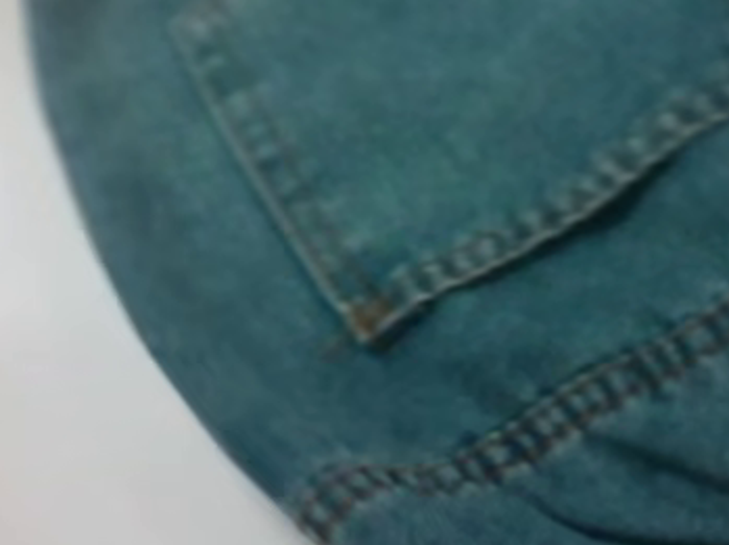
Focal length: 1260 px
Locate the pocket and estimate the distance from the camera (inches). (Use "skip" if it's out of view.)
(481, 72), 12.0 in
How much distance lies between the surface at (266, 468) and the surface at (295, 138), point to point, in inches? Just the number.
3.4
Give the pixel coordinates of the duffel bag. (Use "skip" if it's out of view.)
skip
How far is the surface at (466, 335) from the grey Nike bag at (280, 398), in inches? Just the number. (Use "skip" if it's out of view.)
skip
